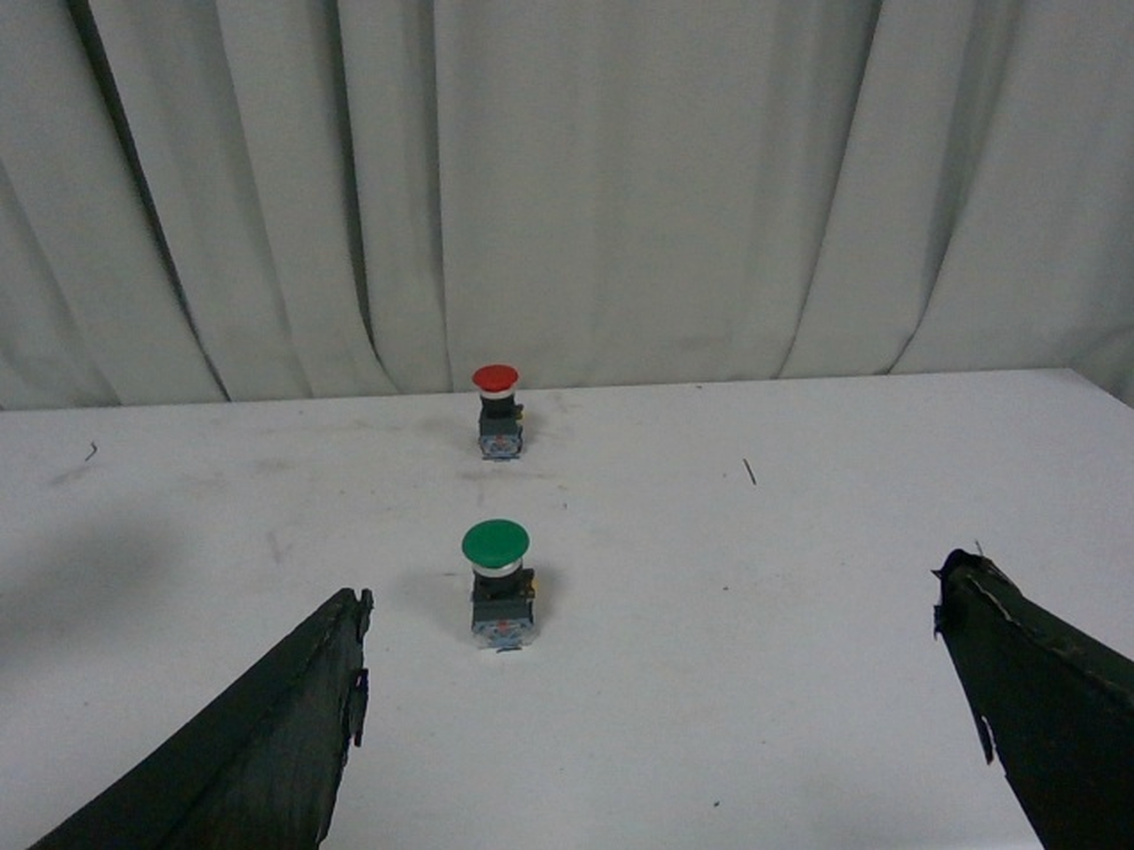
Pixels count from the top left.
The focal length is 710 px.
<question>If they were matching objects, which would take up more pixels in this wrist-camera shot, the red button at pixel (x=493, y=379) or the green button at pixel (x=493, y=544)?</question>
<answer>The green button.</answer>
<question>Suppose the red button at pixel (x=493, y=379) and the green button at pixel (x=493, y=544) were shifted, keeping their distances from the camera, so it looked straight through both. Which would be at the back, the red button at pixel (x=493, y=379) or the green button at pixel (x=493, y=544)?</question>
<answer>The red button.</answer>
